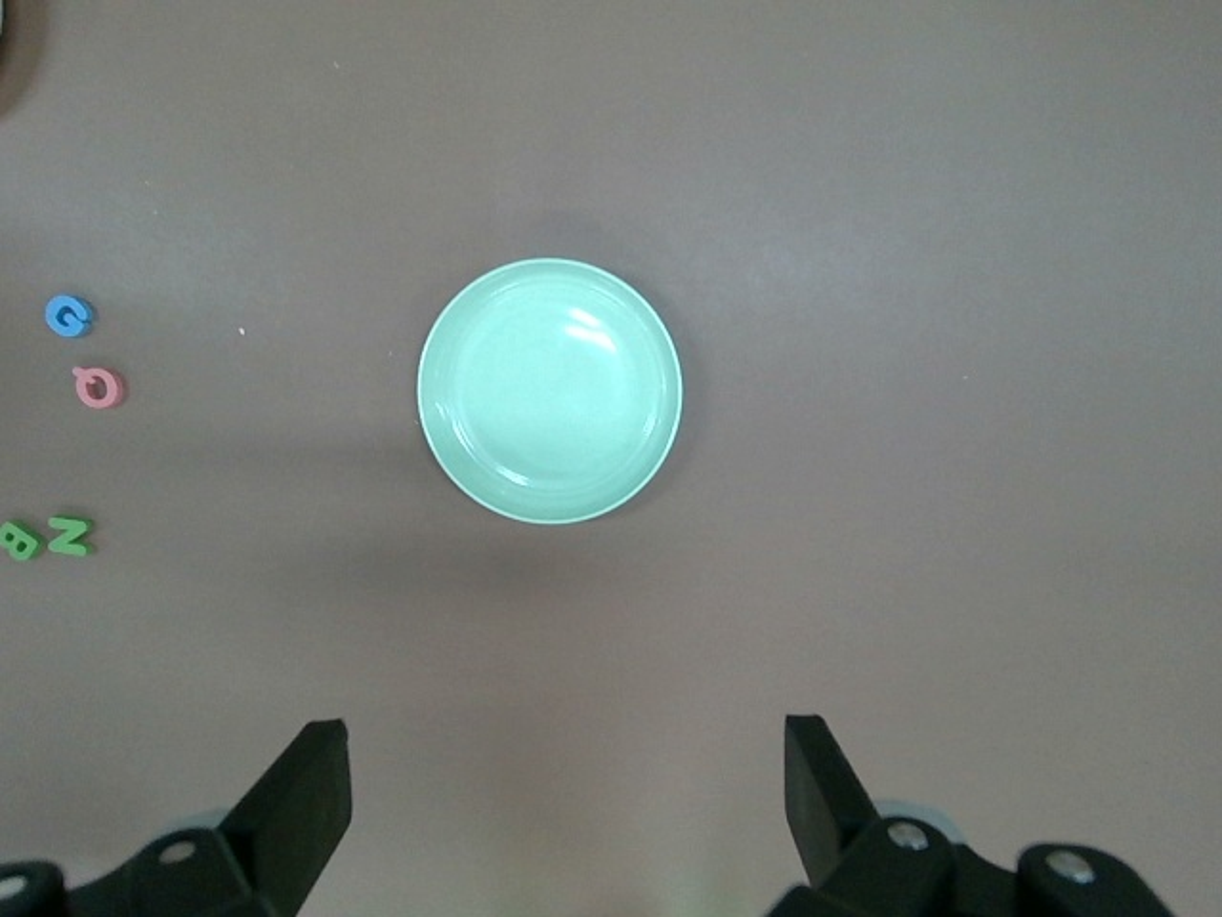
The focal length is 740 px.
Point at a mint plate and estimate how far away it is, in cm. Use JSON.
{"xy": [550, 390], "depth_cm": 57.2}
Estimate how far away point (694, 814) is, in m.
0.631
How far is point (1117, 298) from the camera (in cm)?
55.2
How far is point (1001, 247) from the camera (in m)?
0.549
